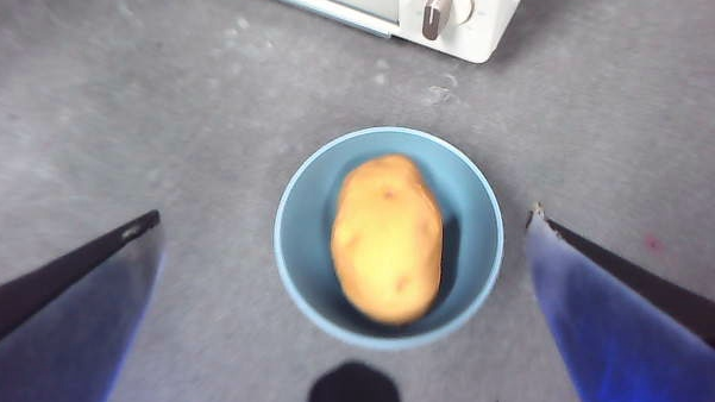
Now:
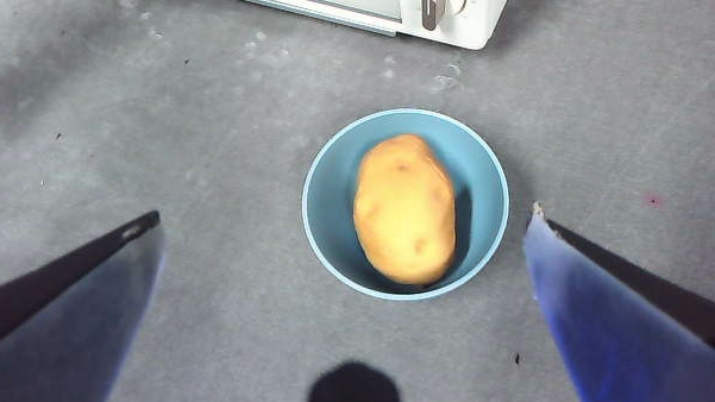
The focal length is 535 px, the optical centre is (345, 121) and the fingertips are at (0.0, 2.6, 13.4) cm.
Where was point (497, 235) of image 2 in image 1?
[487, 279]
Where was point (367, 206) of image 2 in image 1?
[346, 234]
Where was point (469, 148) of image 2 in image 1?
[462, 176]
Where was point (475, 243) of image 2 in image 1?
[461, 281]
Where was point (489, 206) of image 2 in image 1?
[479, 241]
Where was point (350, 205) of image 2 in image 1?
[328, 229]
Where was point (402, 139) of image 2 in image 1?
[391, 161]
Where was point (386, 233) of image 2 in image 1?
[365, 267]
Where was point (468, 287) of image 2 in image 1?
[449, 329]
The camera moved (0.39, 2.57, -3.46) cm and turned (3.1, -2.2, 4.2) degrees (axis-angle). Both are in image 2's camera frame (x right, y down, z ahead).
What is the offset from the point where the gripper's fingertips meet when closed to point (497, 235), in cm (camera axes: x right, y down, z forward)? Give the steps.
Same point in image 1: (487, 279)
Lens distortion: small
With the camera's turn undone = (487, 279) rotated by (-3.1, 2.2, -4.2) degrees = (525, 301)
Parallax in y = 301 − 235 = 66 px
Pixels from centre = 301 − 121 = 180 px
Depth = (focal length × move down − pixels from centre × move ahead) / parallax = (535 × 2.57 − 180 × (-3.46)) / 66 = (1374.95 − (-622.8)) / 66 = 1997.75 / 66 = 30.3 cm
Right of the camera = (x − centre x) × depth / focal length = (497 − 345) × 30.3 / 535 = 8.6 cm
Down from the camera = (y − centre y) × depth / focal length = (235 − 121) × 30.3 / 535 = 6.5 cm
From the fingertips = (right, down, depth) − fingertips = (8.6, 6.5, 30.3) − (0.0, 2.6, 13.4) = (8.6, 3.9, 16.9) cm
Would closing now pinch that exact spot? no
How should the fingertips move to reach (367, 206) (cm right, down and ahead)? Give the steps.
Same point in image 1: (346, 234)
Lens distortion: small
With the camera's turn undone = (346, 234) rotated by (-3.1, 2.2, -4.2) degrees = (376, 264)
Parallax in y = 264 − 206 = 58 px
Pixels from centre = 264 − 121 = 143 px
Depth = (focal length × move down − pixels from centre × move ahead) / parallax = (535 × 2.57 − 143 × (-3.46)) / 58 = (1374.95 − (-494.78)) / 58 = 1869.73 / 58 = 32.2 cm
Right of the camera = (x − centre x) × depth / focal length = (367 − 345) × 32.2 / 535 = 1.3 cm
Down from the camera = (y − centre y) × depth / focal length = (206 − 121) × 32.2 / 535 = 5.1 cm
From the fingertips = (right, down, depth) − fingertips = (1.3, 5.1, 32.2) − (0.0, 2.6, 13.4) = (1.3, 2.5, 18.8) cm
Would closing now pinch that exact spot? no
